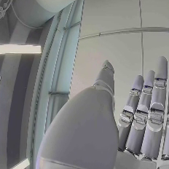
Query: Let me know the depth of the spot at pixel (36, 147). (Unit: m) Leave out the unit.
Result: 1.743
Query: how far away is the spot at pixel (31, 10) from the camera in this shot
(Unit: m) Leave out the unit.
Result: 1.474
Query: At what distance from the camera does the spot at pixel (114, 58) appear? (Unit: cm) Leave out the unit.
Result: 110.2
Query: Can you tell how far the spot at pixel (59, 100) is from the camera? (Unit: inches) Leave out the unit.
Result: 73.2
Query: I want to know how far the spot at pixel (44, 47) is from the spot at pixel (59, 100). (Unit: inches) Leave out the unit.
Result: 32.5
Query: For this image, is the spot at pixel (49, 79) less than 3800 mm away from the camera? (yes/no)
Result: yes
